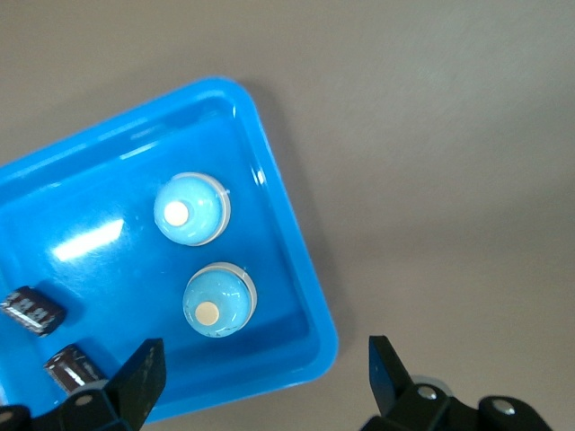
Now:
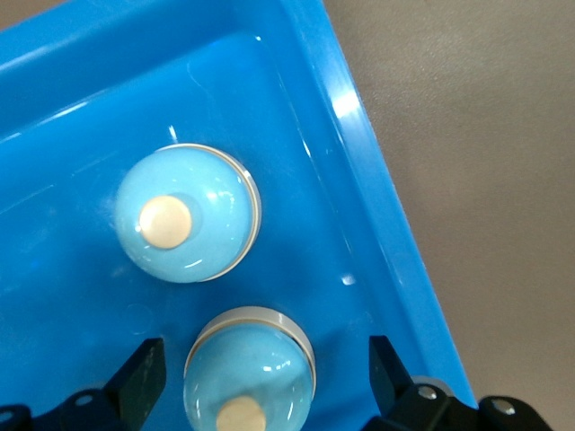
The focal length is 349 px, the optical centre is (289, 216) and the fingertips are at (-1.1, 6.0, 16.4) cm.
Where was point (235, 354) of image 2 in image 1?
[209, 283]
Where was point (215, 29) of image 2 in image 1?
[208, 115]
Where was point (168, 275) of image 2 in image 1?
[178, 239]
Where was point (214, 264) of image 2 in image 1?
[201, 236]
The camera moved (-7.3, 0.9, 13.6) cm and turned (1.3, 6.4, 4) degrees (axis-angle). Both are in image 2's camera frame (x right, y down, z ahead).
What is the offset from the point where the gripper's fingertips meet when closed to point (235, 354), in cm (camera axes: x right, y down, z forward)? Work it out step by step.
Same point in image 1: (209, 283)
Lens distortion: small
With the camera's turn undone = (209, 283) rotated by (-1.3, -6.4, -4) degrees = (172, 301)
Shift in x = 172 - 235 = -63 px
Pixels from centre = 172 - 289 = -117 px
Depth = (focal length * move right - pixels from centre * move ahead) / shift = (349 * (-7.3) - (-117) * 13.6) / (-63) = (-2547.7 - (-1591.2)) / (-63) = -956.5 / (-63) = 15.2 cm
Right of the camera = (x - centre x) * depth / focal length = (235 - 289) * 15.2 / 349 = -2.4 cm
Down from the camera = (y - centre y) * depth / focal length = (354 - 216) * 15.2 / 349 = 6.0 cm
From the fingertips = (right, down, depth) - fingertips = (-2.4, 6.0, 15.2) - (-1.1, 6.0, 16.4) = (-1.3, 0.0, -1.2) cm
Would closing now pinch that exact spot? yes
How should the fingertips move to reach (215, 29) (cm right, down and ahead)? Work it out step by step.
Same point in image 1: (208, 115)
Lens distortion: small
With the camera's turn undone = (208, 115) rotated by (-1.3, -6.4, -4) degrees = (159, 128)
Shift in y = 128 - 29 = 99 px
Pixels from centre = 128 - 216 = -88 px
Depth = (focal length * move down - pixels from centre * move ahead) / shift = (349 * 0.9 - (-88) * 13.6) / 99 = (314.1 - (-1196.8)) / 99 = 1510.9 / 99 = 15.3 cm
Right of the camera = (x - centre x) * depth / focal length = (215 - 289) * 15.3 / 349 = -3.2 cm
Down from the camera = (y - centre y) * depth / focal length = (29 - 216) * 15.3 / 349 = -8.2 cm
From the fingertips = (right, down, depth) - fingertips = (-3.2, -8.2, 15.3) - (-1.1, 6.0, 16.4) = (-2.1, -14.2, -1.1) cm
Would closing now pinch that exact spot? no
